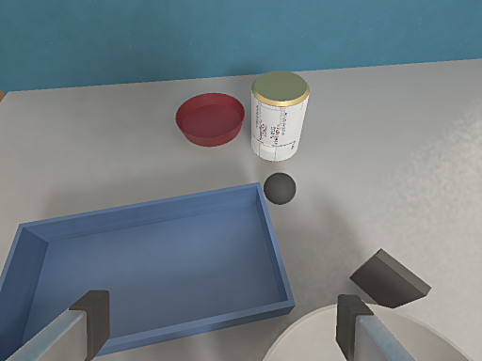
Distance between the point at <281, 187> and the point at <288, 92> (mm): 117 mm
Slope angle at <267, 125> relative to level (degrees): 90 degrees
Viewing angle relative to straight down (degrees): 36 degrees
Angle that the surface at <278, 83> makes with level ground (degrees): 0 degrees
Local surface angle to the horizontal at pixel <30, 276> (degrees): 90 degrees
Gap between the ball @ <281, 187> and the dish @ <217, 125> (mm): 102 mm
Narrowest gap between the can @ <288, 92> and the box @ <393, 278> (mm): 178 mm
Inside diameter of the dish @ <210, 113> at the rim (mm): 113 mm
